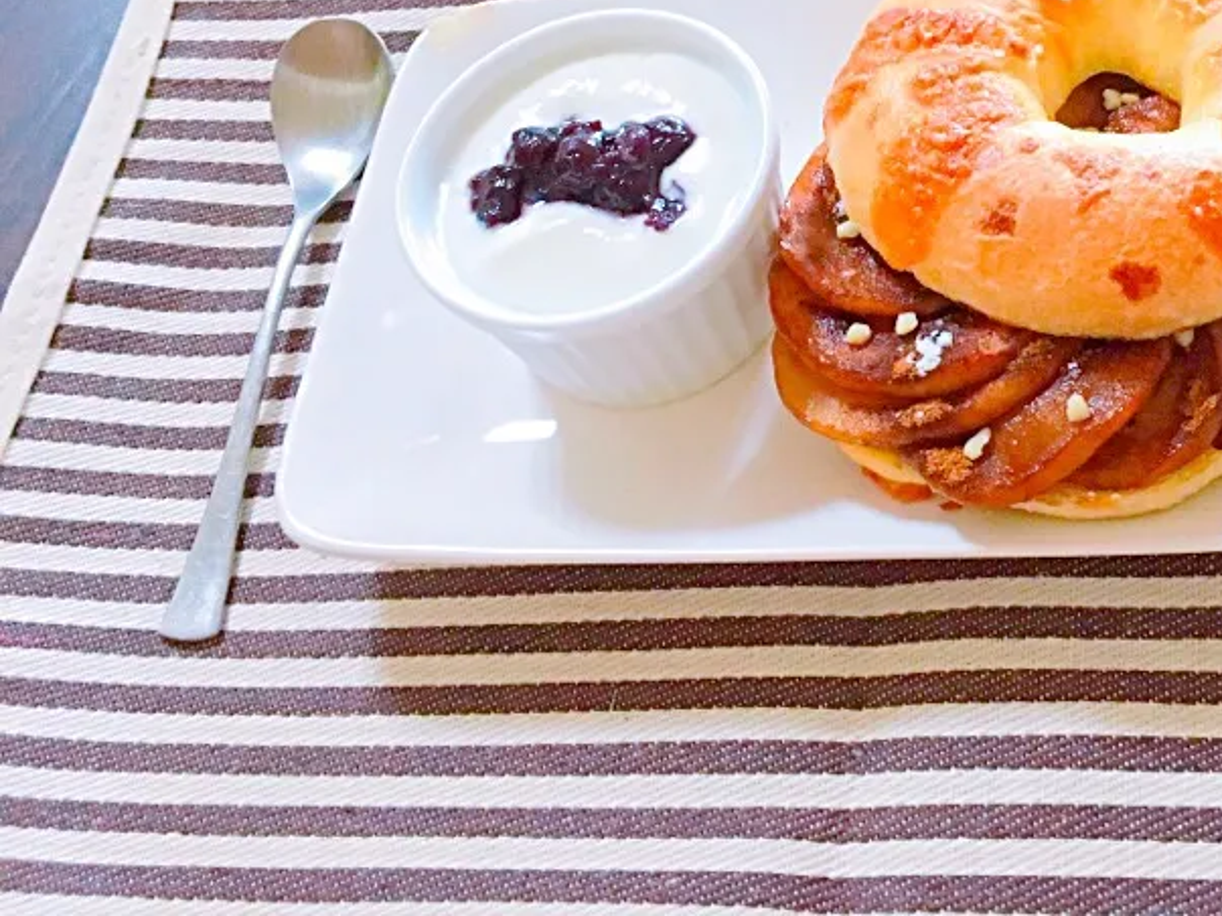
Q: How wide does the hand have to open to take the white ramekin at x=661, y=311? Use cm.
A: 7.6 cm
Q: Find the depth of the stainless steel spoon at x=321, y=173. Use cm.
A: 54.6 cm
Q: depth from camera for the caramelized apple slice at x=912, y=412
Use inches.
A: 17.8 in
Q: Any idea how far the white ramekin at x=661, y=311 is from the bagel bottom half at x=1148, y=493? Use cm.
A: 9.6 cm
